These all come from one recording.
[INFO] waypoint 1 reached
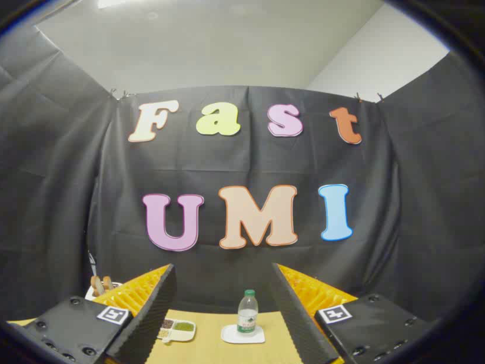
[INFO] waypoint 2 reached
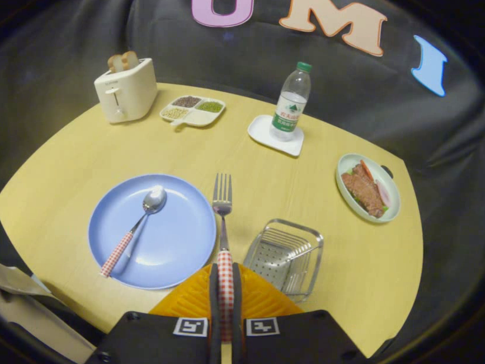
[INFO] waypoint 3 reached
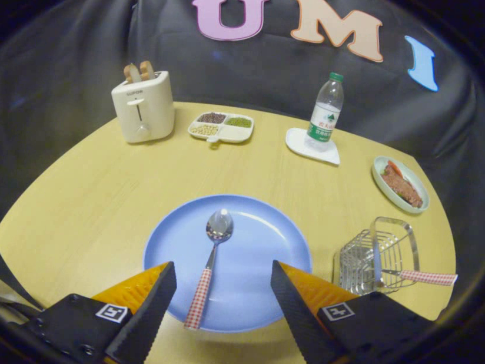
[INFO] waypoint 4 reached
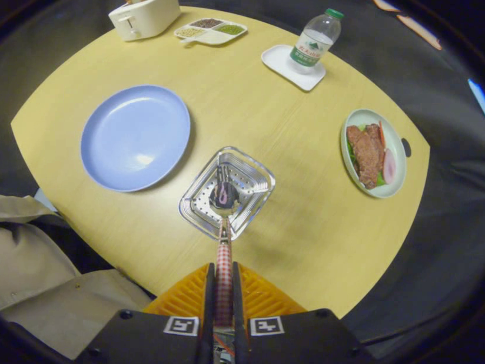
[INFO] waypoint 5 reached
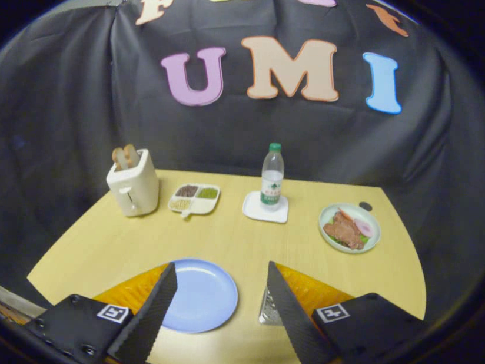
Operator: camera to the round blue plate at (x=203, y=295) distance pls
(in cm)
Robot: around 33.0 centimetres
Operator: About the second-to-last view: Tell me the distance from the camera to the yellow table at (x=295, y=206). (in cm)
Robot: around 31.9 centimetres
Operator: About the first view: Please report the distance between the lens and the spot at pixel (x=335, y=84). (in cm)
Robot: around 156.1 centimetres
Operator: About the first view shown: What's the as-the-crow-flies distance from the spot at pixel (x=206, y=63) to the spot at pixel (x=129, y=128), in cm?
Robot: around 145.3 centimetres
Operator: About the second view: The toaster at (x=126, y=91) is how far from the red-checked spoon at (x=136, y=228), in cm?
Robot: around 37.2 centimetres
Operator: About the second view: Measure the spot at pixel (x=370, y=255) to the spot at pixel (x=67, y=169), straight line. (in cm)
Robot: around 70.7 centimetres
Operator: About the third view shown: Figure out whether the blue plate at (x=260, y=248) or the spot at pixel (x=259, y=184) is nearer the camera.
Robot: the blue plate at (x=260, y=248)
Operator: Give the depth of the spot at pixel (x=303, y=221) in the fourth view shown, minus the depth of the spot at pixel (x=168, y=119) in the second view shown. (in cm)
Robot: -12.5 centimetres
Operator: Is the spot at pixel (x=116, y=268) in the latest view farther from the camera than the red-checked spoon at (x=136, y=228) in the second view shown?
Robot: yes
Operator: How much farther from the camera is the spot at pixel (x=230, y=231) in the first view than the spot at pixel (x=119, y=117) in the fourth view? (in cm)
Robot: 47.7 centimetres
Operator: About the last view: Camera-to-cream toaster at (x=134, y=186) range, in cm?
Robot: around 49.8 centimetres
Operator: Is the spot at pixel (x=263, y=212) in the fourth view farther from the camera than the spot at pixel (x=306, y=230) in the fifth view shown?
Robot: no
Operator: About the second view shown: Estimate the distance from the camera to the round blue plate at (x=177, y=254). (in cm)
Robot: around 25.4 centimetres
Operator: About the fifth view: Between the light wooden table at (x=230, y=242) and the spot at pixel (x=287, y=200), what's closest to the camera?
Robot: the light wooden table at (x=230, y=242)
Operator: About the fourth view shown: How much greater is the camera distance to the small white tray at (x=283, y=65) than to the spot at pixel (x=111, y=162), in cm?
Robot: around 6.4 centimetres
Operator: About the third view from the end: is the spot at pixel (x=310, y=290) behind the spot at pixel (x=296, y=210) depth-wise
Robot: no
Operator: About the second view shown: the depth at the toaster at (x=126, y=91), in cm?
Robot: around 35.4 centimetres
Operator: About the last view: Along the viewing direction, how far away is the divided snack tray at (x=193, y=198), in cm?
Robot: around 61.9 centimetres
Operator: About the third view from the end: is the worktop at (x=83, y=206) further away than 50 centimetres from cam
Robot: no
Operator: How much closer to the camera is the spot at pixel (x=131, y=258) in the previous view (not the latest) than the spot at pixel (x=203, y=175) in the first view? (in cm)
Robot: 54.8 centimetres
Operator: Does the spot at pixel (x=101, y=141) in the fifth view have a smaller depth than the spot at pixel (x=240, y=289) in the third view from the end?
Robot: no
